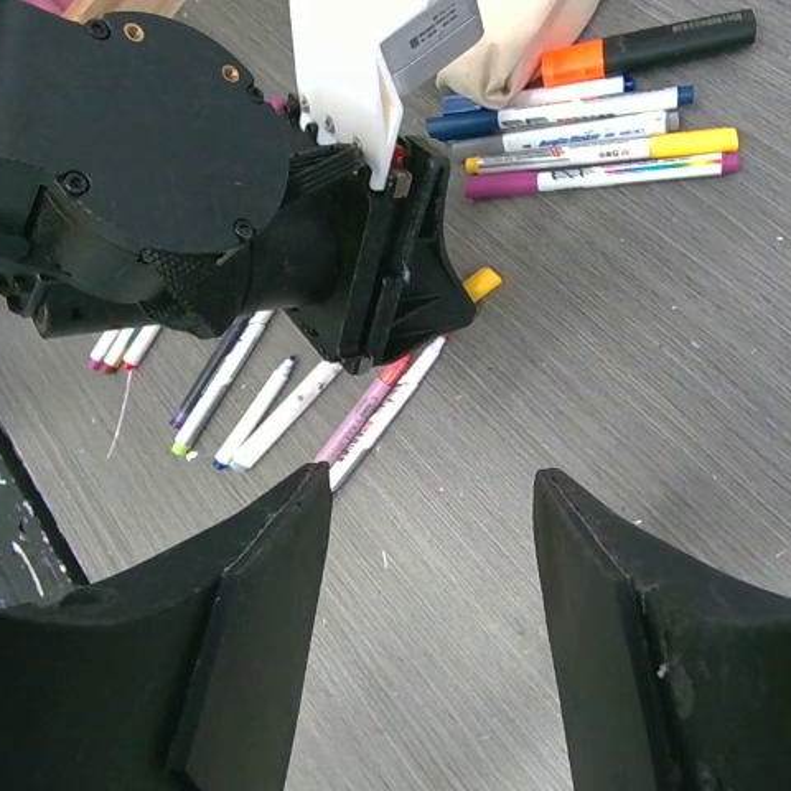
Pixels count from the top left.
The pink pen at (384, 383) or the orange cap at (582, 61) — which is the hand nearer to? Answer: the pink pen
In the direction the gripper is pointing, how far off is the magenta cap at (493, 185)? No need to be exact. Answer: 239 millimetres
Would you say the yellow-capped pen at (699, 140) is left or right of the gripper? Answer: right
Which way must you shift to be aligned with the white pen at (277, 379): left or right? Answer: left
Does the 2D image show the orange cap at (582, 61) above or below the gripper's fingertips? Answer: above
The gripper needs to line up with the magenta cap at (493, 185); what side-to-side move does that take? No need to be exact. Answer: right by 32 millimetres
